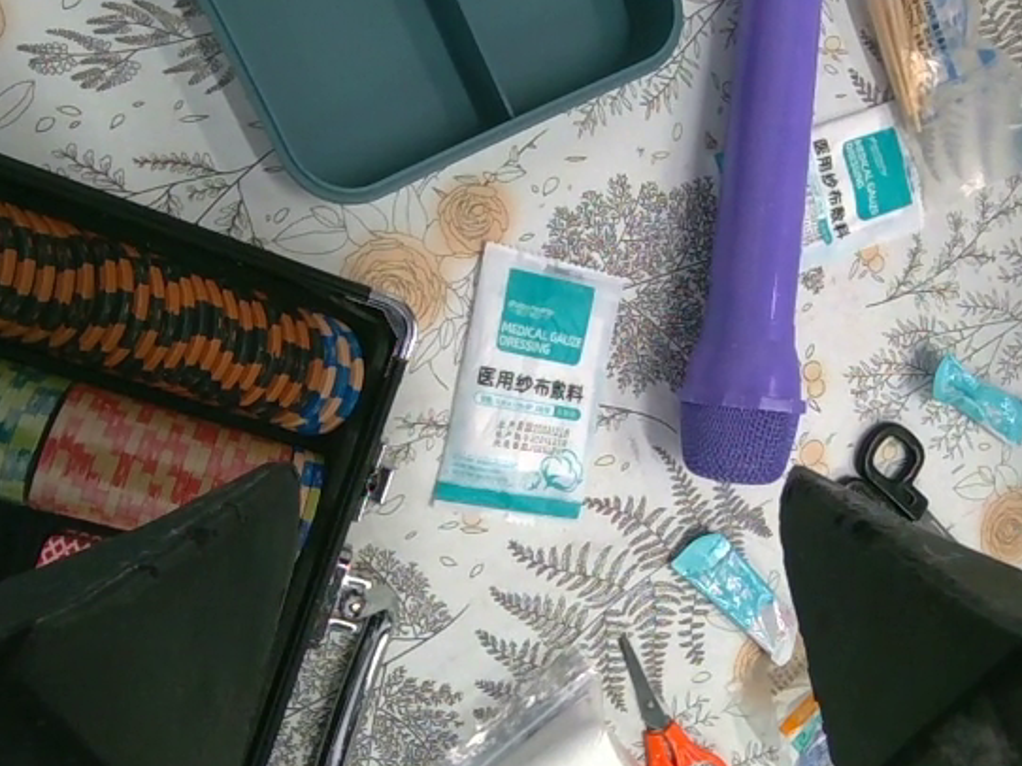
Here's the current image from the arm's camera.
Horizontal position check: is the gauze sachet right or left of the purple plastic torch-shaped cylinder in the image?
Left.
hey, in this photo is the tray at [419, 29] on the left or right side of the purple plastic torch-shaped cylinder?
Left.
Does the gauze sachet measure under 4 cm across? Answer yes or no.
No.
If the robot picked up the tray at [419, 29] and carried it over to the purple plastic torch-shaped cylinder, would it move up or down in the image?
Down.
